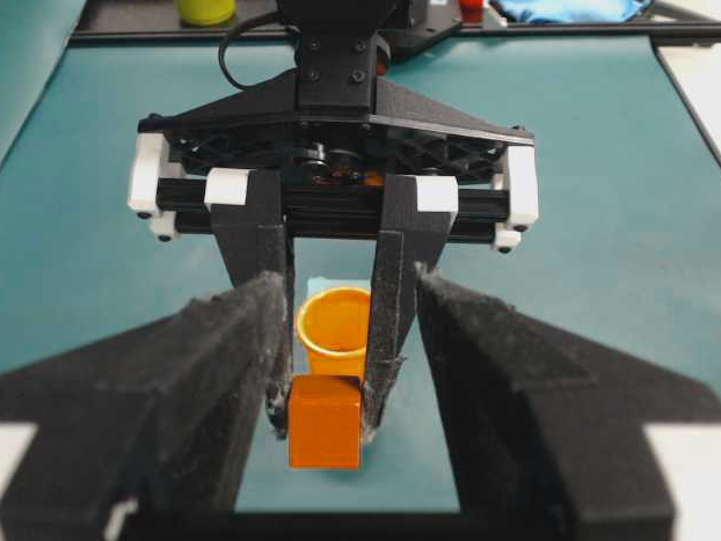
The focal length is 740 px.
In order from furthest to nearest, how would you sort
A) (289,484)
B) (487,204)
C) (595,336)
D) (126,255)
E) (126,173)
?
(126,173), (126,255), (595,336), (289,484), (487,204)

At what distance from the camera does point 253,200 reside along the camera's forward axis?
239mm

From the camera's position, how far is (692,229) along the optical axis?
0.567 metres

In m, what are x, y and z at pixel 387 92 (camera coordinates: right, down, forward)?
(0.009, -0.061, 0.250)

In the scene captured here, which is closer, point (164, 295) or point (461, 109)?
point (164, 295)

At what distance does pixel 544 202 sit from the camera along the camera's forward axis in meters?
0.595

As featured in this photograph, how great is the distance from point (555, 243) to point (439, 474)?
0.742 ft

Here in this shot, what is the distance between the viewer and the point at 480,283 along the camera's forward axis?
524mm

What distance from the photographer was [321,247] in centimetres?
55.4

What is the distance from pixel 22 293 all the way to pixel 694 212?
511 mm

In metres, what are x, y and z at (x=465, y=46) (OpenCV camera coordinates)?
(0.115, -0.246, 0.810)

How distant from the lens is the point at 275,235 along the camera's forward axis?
237 mm

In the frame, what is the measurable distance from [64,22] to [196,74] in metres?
0.156

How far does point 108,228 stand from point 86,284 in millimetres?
66

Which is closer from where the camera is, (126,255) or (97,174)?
(126,255)

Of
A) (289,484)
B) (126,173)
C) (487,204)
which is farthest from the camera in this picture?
(126,173)

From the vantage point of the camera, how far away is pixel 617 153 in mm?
649

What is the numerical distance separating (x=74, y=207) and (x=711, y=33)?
66.9 cm

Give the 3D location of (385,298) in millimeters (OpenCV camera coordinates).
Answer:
(8, 9, 230)

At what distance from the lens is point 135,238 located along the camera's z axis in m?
0.565

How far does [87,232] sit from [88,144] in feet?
0.440

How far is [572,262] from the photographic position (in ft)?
1.767

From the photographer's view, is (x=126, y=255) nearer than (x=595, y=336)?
No
